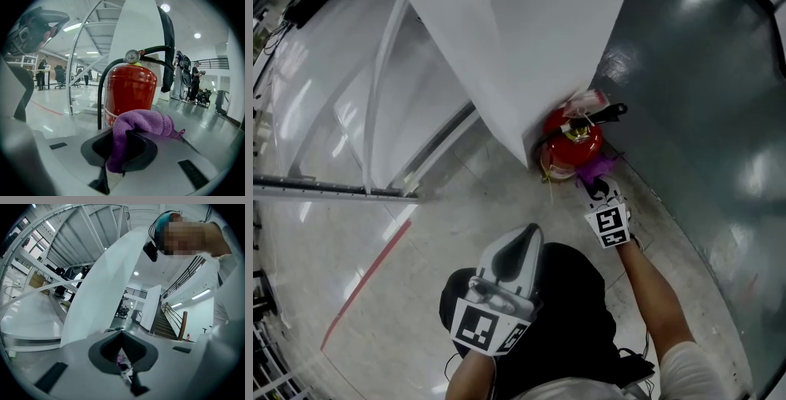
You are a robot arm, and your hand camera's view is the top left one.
Input: Distance of the cloth at (141,122) from camera < 0.1 metres?
Output: Yes
Input: What distance separates pixel (153,78) from the camera?
Output: 0.105 metres
Input: Given pixel (113,129) and pixel (127,56), return the one farther from the camera.
Output: Pixel (127,56)
Input: Any idea how far pixel (113,129) is from the cloth at (141,122)?
Output: 0.047 metres
Input: Tell me the distance from the viewpoint to pixel (150,74).
Output: 0.102 metres
Input: Which is the more faraway one, pixel (77,60) or pixel (141,70)?
Output: Pixel (77,60)
Input: How far is pixel (115,80) from where the picture was taken?
Output: 0.106 metres
